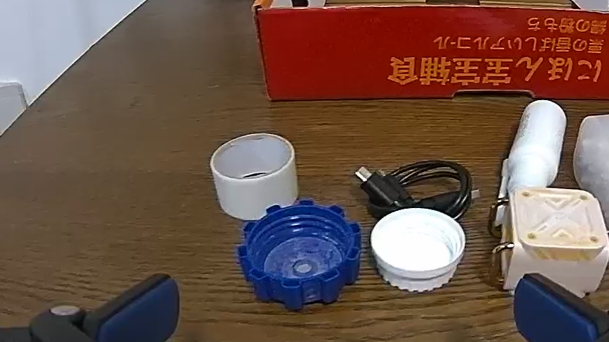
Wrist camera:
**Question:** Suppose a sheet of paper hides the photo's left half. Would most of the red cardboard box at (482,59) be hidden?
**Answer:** no

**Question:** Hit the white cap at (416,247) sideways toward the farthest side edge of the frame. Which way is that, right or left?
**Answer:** left

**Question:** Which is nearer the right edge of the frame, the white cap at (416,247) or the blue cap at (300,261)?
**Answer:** the white cap

